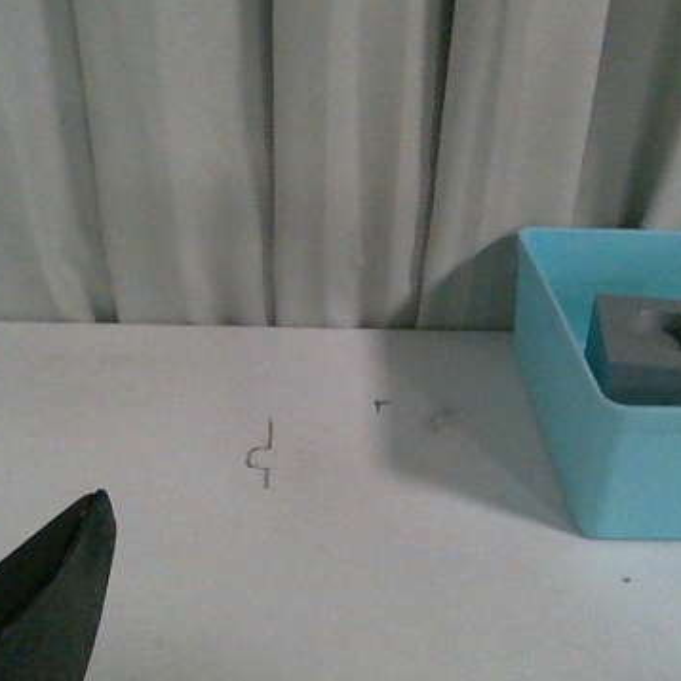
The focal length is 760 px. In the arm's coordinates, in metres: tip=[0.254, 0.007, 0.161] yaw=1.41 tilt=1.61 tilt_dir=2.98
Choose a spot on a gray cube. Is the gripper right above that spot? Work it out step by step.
Gray cube: pixel (657, 350)
Spot straight below the gripper: below the image
Error right in the image: about 0.199 m
Error up in the image: about 0.338 m
Image right, in the arm's axes = (cos(yaw), sin(yaw)) = (cos(1.41), sin(1.41)) = (0.160, 0.987)
Image up, in the arm's axes = (-sin(yaw), cos(yaw)) = (-0.987, 0.160)
Move = error right * image right + error up * image up = 0.199 * (0.160, 0.987) + 0.338 * (-0.987, 0.160) = (-0.302, 0.250) m
New position = tip + move = (0.254, 0.007) + (-0.302, 0.250) = (-0.048, 0.257) m
Distance to move = sqrt((-0.302)^2 + 0.250^2) = 0.392 m
Lined up (within 0.02 m)? 0.392 >= 0.02, so no
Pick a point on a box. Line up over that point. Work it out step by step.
Box: pixel (645, 472)
Spot straight below the gripper: below the image
Error right in the image: about 0.169 m
Error up in the image: about 0.253 m
Image right, in the arm's axes = (cos(yaw), sin(yaw)) = (cos(1.41), sin(1.41)) = (0.160, 0.987)
Image up, in the arm's axes = (-sin(yaw), cos(yaw)) = (-0.987, 0.160)
Move = error right * image right + error up * image up = 0.169 * (0.160, 0.987) + 0.253 * (-0.987, 0.160) = (-0.223, 0.207) m
New position = tip + move = (0.254, 0.007) + (-0.223, 0.207) = (0.031, 0.214) m
Distance to move = sqrt((-0.223)^2 + 0.207^2) = 0.304 m
Already lined up (within 0.02 m)? 0.304 >= 0.02, so no
